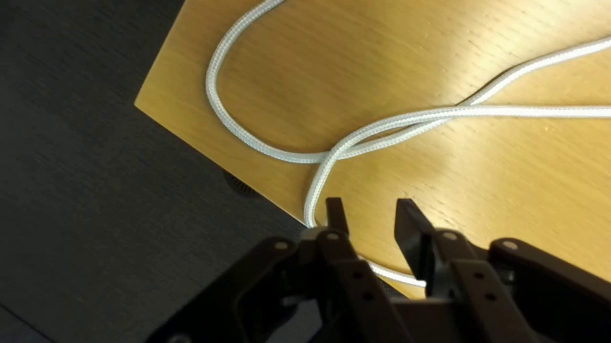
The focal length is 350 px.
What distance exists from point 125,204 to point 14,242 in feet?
1.916

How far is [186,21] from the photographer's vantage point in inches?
8.56

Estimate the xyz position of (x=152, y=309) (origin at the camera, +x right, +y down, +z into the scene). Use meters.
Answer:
(-0.644, 0.566, 1.456)

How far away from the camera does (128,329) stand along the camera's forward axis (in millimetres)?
1504

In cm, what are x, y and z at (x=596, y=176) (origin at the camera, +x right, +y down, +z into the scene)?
(16.9, 0.1, 20.5)

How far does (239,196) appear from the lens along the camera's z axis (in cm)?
126.7

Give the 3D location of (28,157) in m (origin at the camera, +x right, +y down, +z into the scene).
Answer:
(-1.103, -0.062, 1.387)

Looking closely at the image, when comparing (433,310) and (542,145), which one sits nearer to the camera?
(433,310)

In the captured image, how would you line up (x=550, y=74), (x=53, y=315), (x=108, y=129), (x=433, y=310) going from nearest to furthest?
(x=433, y=310) → (x=550, y=74) → (x=108, y=129) → (x=53, y=315)

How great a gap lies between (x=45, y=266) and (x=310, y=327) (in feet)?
3.815

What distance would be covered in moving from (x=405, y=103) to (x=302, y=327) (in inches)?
50.14

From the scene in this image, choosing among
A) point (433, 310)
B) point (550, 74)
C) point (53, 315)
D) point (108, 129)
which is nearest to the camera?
point (433, 310)

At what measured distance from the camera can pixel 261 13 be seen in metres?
0.210

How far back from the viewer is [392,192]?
0.226 metres

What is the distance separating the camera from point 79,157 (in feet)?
4.425

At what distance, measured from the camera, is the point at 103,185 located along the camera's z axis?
4.455ft

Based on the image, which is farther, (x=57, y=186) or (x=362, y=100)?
(x=57, y=186)

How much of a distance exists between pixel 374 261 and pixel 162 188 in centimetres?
122.8

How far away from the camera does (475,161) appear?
214 millimetres

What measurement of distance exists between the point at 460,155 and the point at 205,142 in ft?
0.534

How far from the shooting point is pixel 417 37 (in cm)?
20.2

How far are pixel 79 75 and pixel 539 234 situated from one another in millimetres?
1488
